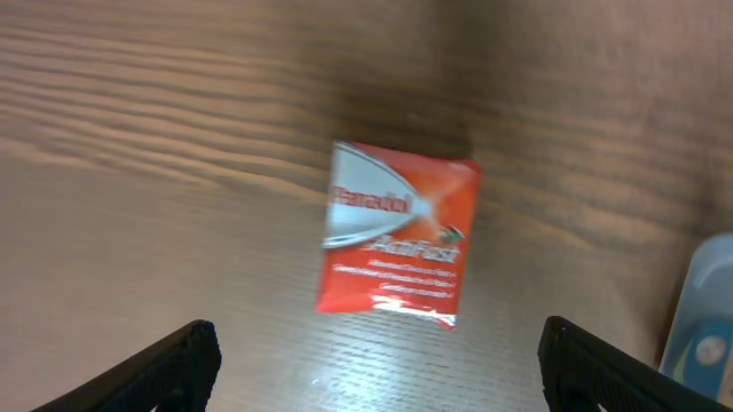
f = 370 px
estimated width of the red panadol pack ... 2.6 inches
